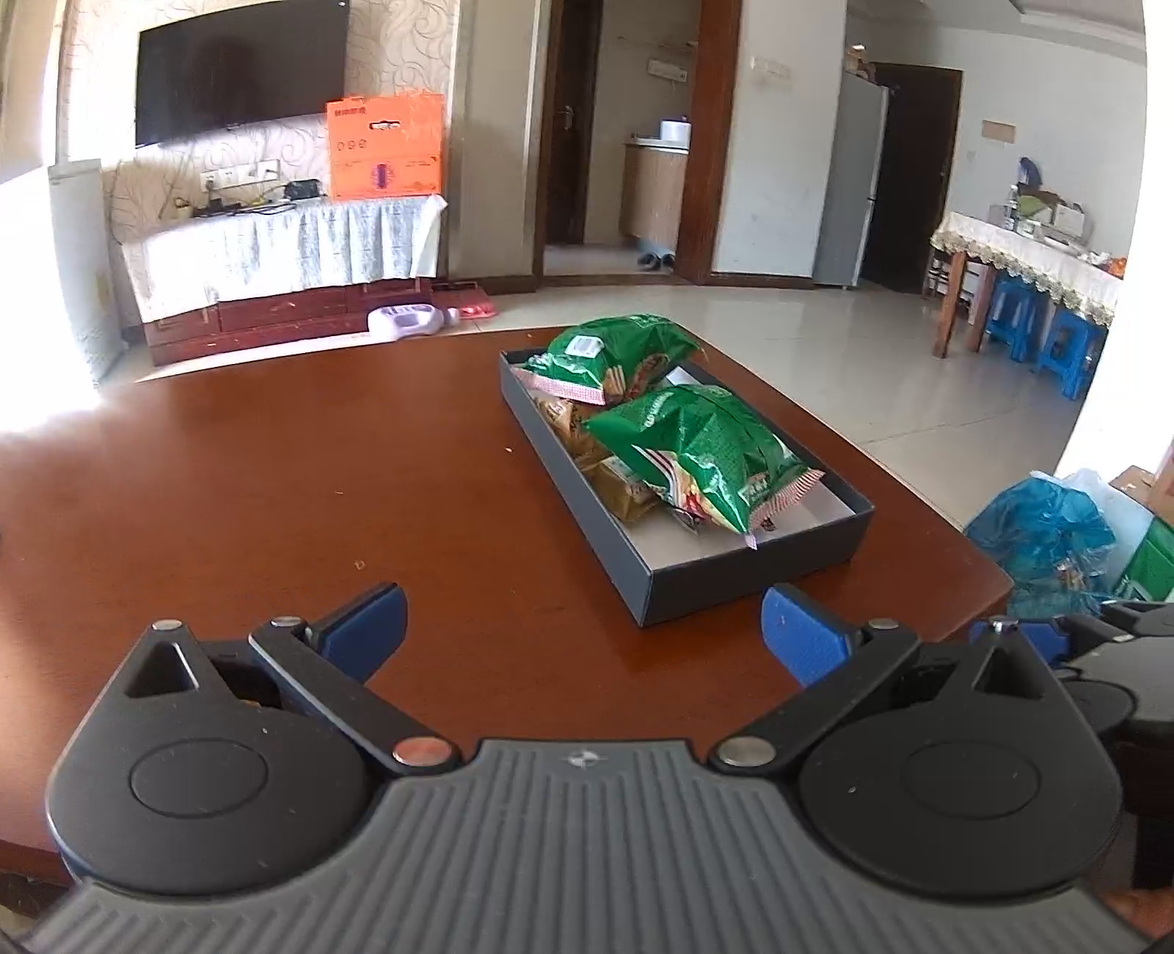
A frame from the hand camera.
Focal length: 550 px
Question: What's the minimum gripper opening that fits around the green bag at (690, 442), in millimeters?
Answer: In reality, the green bag at (690, 442) is 103 mm wide.

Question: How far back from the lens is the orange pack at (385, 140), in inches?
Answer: Relative to the camera, the orange pack at (385, 140) sits at a depth of 59.4 in.

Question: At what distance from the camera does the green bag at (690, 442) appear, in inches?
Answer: In camera coordinates, the green bag at (690, 442) has a depth of 11.7 in.

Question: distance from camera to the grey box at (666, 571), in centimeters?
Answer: In this image, the depth of the grey box at (666, 571) is roughly 25.3 cm.

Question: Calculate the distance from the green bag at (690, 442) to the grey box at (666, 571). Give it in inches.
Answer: The 3D distance between the green bag at (690, 442) and the grey box at (666, 571) comes to 3.1 in.

